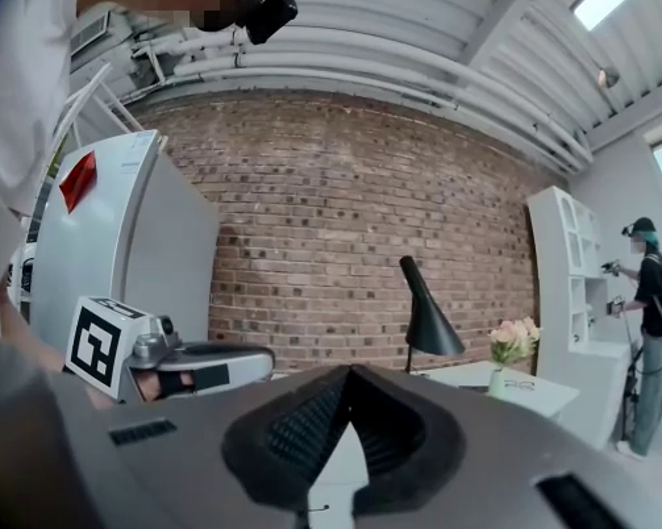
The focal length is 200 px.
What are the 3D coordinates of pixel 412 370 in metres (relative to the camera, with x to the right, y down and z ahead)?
(0.426, 0.570, 0.935)

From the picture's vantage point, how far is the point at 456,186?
1139mm

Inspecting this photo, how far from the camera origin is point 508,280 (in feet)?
3.491

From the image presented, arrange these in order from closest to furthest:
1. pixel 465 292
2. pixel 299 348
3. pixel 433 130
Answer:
pixel 299 348, pixel 465 292, pixel 433 130

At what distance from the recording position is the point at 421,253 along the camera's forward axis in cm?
104.1

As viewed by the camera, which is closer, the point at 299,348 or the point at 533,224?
the point at 299,348

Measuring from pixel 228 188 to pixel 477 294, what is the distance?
1584 mm

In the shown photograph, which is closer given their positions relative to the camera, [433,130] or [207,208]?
[207,208]

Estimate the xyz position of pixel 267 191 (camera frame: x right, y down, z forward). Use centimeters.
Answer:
(-34.5, -39.1, 102.7)

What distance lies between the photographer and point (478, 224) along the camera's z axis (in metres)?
1.109

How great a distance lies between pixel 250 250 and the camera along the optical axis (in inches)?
38.33

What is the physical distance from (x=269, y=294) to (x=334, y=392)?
913 millimetres

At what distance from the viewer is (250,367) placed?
0.170 m

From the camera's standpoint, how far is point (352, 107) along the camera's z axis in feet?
3.856

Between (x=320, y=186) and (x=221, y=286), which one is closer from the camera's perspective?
(x=221, y=286)

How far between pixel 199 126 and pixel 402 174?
1.381 metres

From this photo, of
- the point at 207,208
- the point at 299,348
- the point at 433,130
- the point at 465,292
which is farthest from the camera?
the point at 433,130

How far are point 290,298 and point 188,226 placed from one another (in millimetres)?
532

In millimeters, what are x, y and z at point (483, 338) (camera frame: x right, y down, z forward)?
(938, 469, 988)

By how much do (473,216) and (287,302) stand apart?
126.7cm

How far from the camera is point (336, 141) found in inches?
43.73

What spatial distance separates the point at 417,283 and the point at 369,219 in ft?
2.015

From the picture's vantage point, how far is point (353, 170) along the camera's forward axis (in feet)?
3.561
